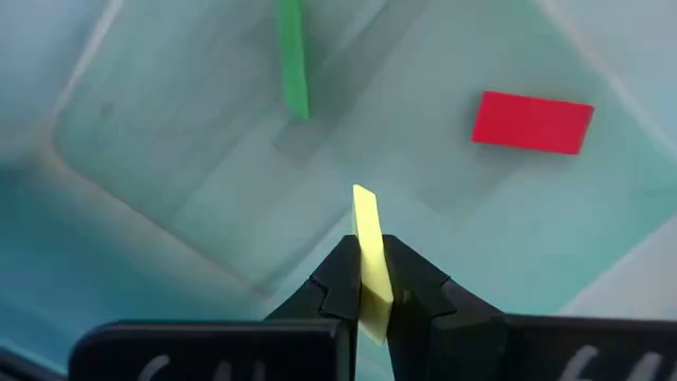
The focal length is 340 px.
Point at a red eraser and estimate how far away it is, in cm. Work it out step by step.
Position in the image: (523, 122)
Edge pixels: (529, 148), (537, 97)
Size in pixels = √((537 - 529)² + (148 - 97)²) = 52 px
Physical size ≈ 2.0 cm
Depth = focal length · physical size / size in pixels = 340 · 2.0 / 52 = 13.1 cm
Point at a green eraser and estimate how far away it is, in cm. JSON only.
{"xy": [290, 19], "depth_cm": 12.4}
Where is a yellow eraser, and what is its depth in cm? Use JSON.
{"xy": [377, 290], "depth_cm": 8.6}
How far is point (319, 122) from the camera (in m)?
0.139
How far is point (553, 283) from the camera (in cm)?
16.9
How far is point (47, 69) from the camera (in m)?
0.128
